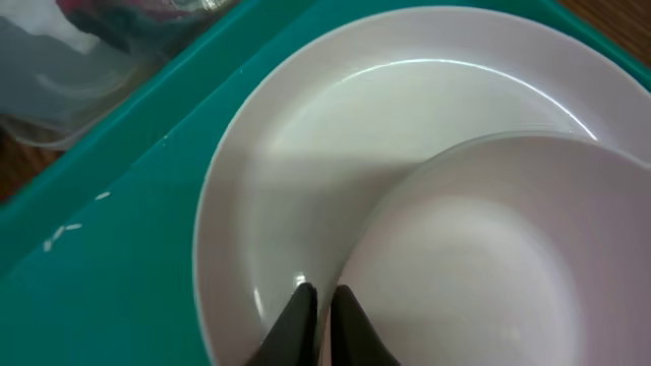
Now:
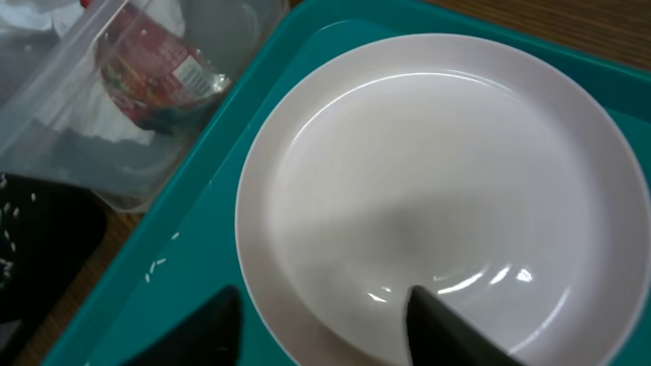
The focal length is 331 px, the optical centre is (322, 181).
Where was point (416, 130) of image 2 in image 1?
[464, 140]
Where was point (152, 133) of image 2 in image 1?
[94, 39]
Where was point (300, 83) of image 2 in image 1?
[334, 32]
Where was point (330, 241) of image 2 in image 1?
[321, 258]
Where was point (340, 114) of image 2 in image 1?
[372, 91]
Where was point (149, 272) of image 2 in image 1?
[51, 239]
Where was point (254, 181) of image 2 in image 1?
[237, 153]
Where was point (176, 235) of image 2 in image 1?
[103, 195]
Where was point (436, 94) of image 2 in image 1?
[501, 101]
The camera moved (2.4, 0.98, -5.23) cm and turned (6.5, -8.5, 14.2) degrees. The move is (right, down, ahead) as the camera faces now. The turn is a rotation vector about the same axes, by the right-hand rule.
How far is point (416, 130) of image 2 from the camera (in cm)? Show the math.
Match in image 1: (464, 140)
Lens distortion: small
Corrected for the turn = (464, 140) rotated by (-6.5, 8.5, -14.2) degrees = (512, 134)
Parallax in x = 512 - 416 = 96 px
Pixels from centre = 512 - 322 = 190 px
Depth = (focal length * move right - pixels from centre * move ahead) / parallax = (331 * 2.4 - 190 * (-5.23)) / 96 = (794.4 - (-993.7)) / 96 = 1788.1 / 96 = 18.6 cm
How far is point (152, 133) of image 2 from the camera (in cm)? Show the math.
Match in image 1: (94, 39)
Lens distortion: small
Corrected for the turn = (94, 39) rotated by (-6.5, 8.5, -14.2) degrees = (146, 138)
Parallax in x = 146 - 152 = -6 px, too small to triangulate
Depth: about 20.5 cm
